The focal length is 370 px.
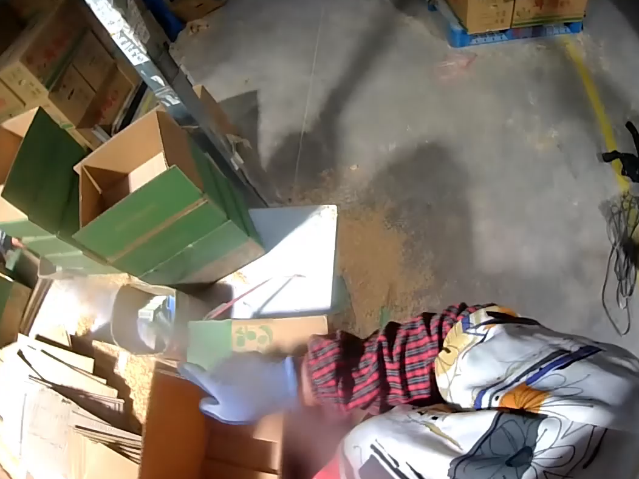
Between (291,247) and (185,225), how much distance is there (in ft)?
0.905

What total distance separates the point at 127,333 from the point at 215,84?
1916 millimetres

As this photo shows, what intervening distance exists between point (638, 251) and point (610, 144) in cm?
59.4

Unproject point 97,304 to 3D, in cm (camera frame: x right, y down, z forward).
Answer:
(-63.5, 20.2, 92.2)

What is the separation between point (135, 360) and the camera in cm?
77.2

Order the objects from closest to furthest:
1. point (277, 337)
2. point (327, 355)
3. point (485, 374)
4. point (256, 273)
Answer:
point (485, 374) → point (327, 355) → point (277, 337) → point (256, 273)

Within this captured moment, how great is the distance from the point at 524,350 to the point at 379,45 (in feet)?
7.347

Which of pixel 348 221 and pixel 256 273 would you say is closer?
pixel 256 273

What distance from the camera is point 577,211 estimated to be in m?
1.407

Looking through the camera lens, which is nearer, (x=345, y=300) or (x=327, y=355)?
(x=327, y=355)

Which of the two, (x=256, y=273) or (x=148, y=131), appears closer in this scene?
(x=148, y=131)

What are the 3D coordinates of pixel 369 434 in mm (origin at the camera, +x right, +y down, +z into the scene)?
(42, 177, 300)

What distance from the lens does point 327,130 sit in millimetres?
1915

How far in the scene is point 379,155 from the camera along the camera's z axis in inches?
69.03

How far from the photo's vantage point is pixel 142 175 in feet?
2.383

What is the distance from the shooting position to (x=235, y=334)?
0.644 metres

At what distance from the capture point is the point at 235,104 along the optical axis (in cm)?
216.0

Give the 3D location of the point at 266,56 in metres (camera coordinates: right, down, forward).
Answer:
(-0.361, -1.210, 2.257)

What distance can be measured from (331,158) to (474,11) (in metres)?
1.173

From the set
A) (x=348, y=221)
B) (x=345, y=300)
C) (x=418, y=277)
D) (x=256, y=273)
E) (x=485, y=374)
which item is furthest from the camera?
(x=348, y=221)

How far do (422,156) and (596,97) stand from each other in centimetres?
117.2

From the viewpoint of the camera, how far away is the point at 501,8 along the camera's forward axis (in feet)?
5.261

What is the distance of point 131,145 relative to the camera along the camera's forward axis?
0.656 m
